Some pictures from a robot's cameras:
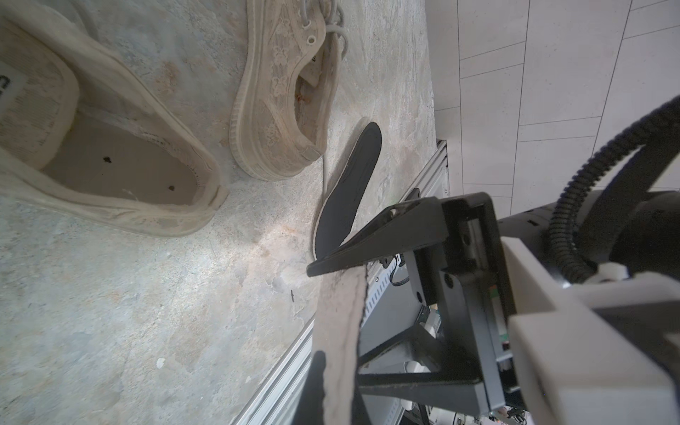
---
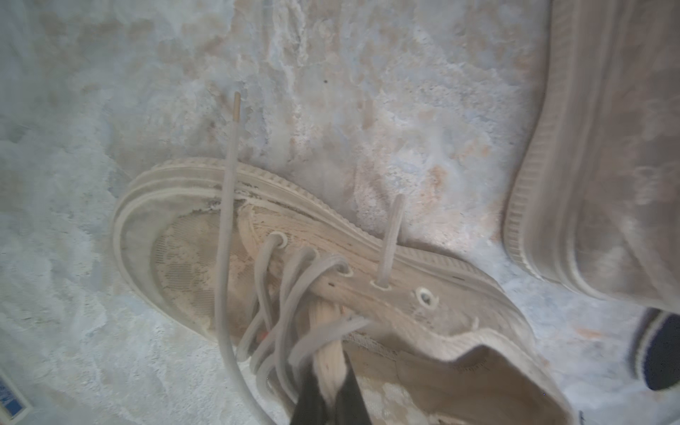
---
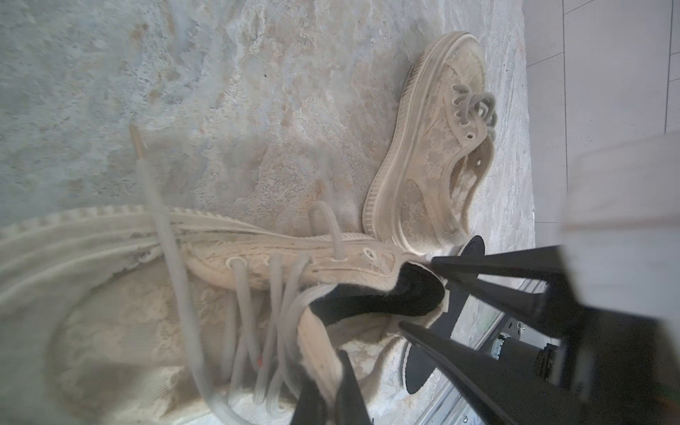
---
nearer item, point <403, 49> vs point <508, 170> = point <403, 49>
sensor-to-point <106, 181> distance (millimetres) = 133
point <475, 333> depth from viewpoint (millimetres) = 404
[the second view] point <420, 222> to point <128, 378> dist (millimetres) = 254
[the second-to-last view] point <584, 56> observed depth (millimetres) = 133
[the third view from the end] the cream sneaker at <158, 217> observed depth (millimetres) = 139
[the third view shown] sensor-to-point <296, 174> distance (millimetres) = 200
